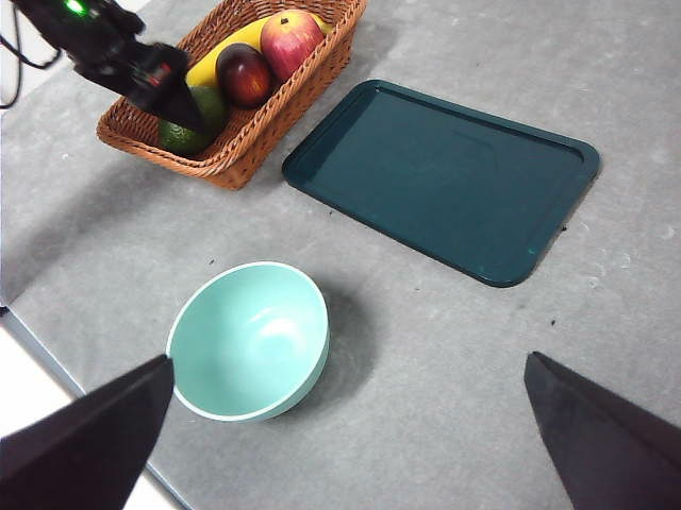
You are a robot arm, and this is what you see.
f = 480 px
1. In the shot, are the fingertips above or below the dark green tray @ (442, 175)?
In the shot, the fingertips are below the dark green tray @ (442, 175).
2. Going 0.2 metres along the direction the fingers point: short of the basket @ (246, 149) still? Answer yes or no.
Yes
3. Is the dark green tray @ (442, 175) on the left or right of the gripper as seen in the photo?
Right.
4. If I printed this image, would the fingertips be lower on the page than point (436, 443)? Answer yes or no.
No.
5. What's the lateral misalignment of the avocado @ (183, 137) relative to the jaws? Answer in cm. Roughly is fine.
17 centimetres left.
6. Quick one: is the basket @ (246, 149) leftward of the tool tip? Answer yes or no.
Yes
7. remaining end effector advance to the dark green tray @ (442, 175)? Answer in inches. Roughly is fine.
13 inches ahead.
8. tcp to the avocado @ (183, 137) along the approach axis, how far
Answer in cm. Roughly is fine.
Around 40 centimetres forward.
